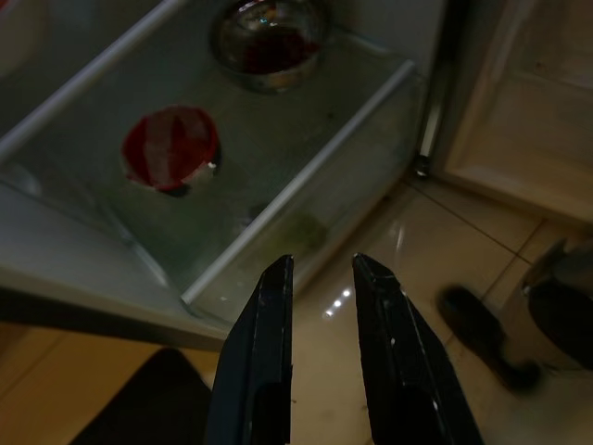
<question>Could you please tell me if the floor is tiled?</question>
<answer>Yes, it is tiled.</answer>
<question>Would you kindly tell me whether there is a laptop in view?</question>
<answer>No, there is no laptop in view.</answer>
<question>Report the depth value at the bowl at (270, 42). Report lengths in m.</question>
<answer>~0.542 meters</answer>
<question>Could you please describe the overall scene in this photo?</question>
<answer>The photo looks down at a dim, tilted view of what appears to be an open fridge, with containers resting on a glass surface inside. Two dark gripper fingers reach in from the bottom edge, and a shiny tiled floor is visible beyond. Some blurry dark shapes, one of which looks like a shoe, are at the lower right.</answer>
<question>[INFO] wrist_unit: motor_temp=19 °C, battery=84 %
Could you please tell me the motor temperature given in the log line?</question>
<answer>The motor temperature in the log line is 19 °C.</answer>
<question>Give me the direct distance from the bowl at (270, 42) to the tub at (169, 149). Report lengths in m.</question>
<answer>~0.214 meters</answer>
